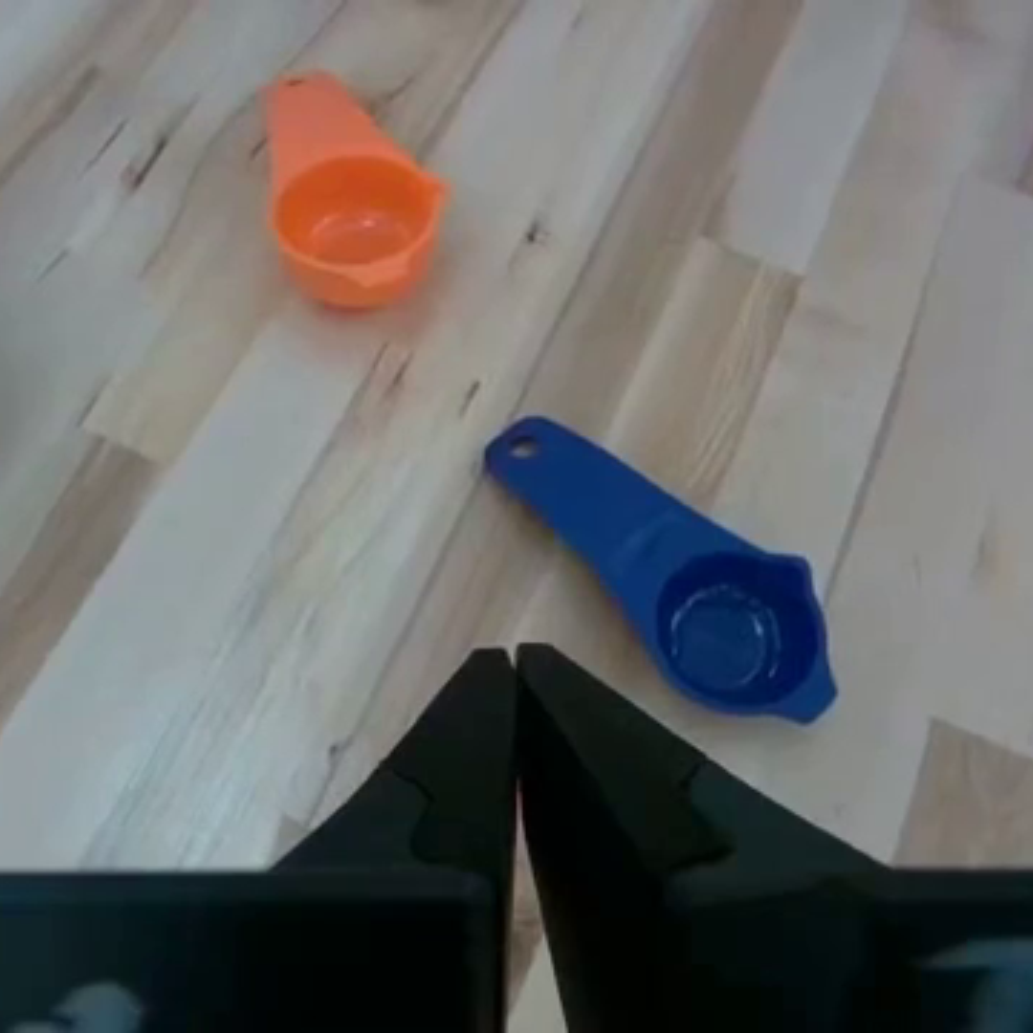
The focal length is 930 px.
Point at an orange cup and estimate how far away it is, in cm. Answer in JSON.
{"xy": [354, 199], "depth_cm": 35.1}
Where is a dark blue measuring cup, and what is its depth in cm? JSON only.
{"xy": [718, 601], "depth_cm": 29.8}
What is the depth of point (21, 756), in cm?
28.8
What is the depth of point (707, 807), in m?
0.066
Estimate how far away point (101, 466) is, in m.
0.326
